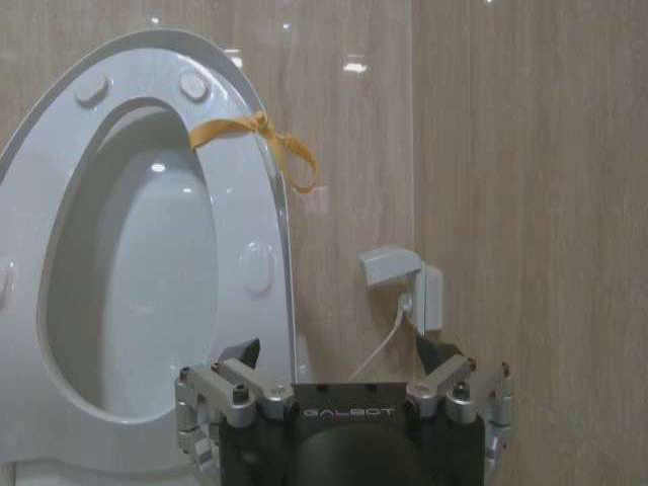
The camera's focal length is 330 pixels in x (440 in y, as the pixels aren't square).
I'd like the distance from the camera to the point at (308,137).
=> Roughly 0.70 m from the viewpoint.
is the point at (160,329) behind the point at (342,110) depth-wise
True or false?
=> False
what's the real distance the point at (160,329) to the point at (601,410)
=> About 0.52 m.
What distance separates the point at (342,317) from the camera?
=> Approximately 0.68 m.
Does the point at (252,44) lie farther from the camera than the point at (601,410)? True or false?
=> True
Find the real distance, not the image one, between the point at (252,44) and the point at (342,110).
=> They're about 0.22 m apart.
